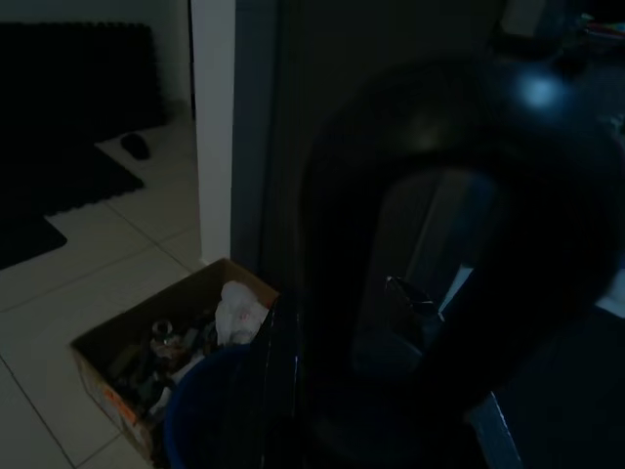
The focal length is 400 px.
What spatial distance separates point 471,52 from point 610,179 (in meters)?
0.63

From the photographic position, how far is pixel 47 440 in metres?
0.86

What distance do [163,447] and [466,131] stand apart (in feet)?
3.01

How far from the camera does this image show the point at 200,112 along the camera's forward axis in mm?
959

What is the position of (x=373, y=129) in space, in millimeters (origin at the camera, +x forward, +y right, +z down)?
(130, 19, -35)

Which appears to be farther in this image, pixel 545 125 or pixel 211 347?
pixel 211 347

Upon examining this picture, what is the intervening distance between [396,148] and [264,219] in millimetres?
1045

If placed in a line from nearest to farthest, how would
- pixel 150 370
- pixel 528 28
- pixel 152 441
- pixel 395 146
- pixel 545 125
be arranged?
pixel 545 125
pixel 395 146
pixel 528 28
pixel 152 441
pixel 150 370

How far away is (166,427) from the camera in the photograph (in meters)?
0.64

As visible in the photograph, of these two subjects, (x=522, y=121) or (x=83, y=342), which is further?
(x=83, y=342)

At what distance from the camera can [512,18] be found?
0.60 m

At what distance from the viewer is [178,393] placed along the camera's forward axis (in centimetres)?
69.2

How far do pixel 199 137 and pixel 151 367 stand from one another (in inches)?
22.67

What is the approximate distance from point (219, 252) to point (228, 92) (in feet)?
1.56

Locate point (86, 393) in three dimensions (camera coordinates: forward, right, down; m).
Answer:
(0.953, -0.553, 0.376)

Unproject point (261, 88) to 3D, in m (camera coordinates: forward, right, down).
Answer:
(0.922, -0.127, -0.347)

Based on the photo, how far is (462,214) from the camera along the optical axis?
79.7cm

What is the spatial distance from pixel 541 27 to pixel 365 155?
0.64 meters

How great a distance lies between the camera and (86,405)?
931mm

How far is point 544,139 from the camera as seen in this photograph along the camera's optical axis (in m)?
0.07

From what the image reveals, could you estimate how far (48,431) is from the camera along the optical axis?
0.87m

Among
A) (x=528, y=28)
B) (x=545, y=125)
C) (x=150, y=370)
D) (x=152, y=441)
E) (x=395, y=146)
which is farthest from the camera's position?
(x=150, y=370)
